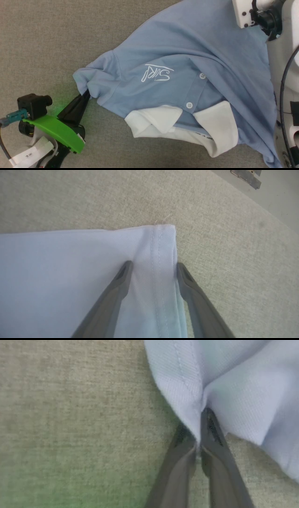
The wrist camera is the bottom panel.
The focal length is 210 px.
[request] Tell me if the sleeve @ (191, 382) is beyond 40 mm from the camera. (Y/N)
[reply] Y.
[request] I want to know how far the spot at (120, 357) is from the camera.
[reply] 9.2 cm.
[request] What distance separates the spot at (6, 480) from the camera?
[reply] 8.4 cm.
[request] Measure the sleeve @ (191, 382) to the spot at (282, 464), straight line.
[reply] 5.9 cm.
